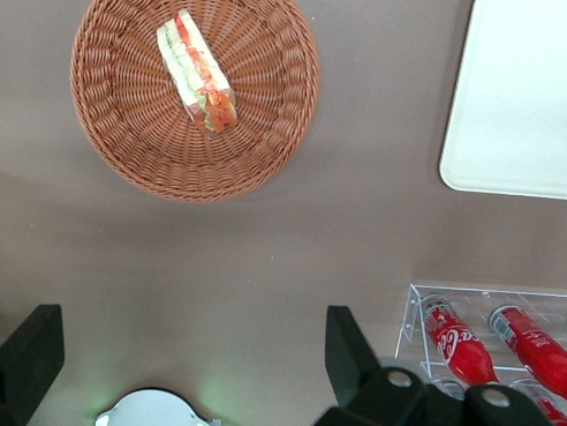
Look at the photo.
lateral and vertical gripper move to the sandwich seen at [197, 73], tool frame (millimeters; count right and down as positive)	[-21, -100]
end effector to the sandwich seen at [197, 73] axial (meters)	0.32
